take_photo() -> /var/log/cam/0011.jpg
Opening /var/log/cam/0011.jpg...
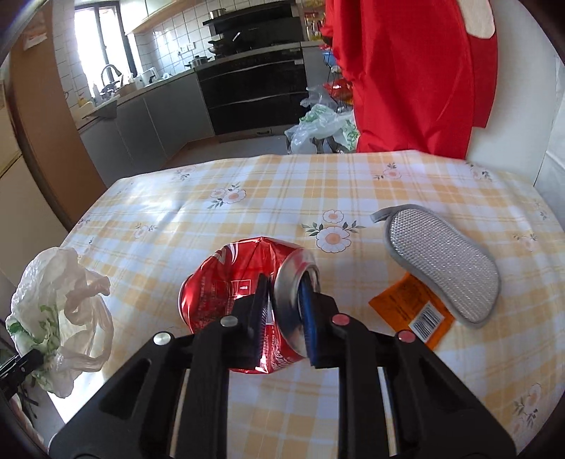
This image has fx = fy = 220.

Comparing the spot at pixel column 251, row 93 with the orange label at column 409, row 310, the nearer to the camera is the orange label at column 409, row 310.
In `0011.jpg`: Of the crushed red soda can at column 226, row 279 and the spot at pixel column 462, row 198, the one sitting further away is the spot at pixel column 462, row 198.
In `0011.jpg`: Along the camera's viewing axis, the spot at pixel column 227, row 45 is 135.6 centimetres out.
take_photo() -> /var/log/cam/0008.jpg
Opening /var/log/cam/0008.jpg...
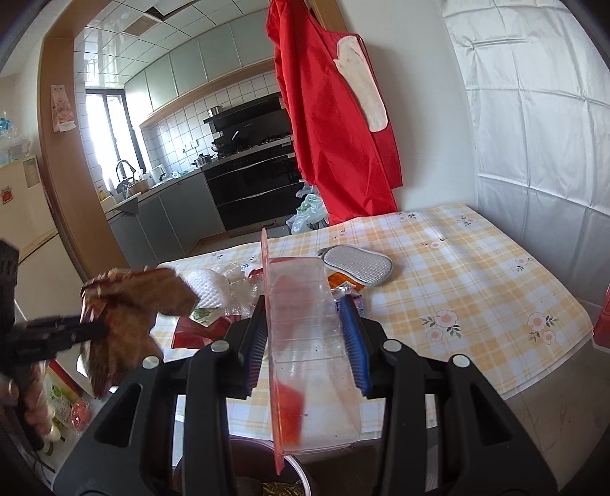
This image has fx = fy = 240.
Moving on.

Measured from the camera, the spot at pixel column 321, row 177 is 65.4 centimetres away.
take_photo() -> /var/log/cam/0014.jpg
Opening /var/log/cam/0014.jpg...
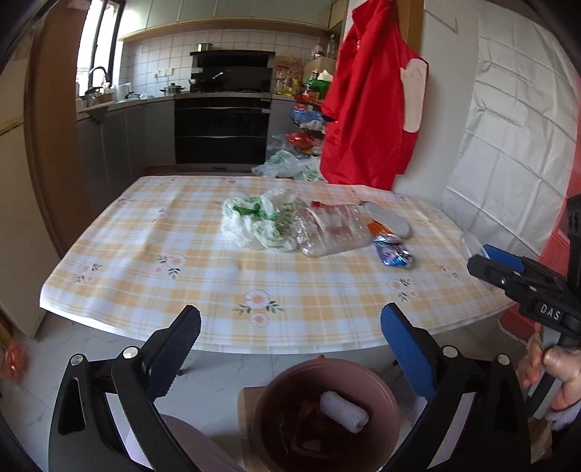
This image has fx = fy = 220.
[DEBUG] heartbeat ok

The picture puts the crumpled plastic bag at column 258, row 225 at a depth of 41.2 centimetres.
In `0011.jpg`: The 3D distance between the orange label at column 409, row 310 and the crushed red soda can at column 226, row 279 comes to 15.6 centimetres.
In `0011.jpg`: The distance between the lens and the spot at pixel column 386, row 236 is 19.0 centimetres.
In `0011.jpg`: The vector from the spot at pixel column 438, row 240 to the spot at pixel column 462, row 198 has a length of 15.3 centimetres.
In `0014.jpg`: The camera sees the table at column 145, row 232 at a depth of 42.5 centimetres.
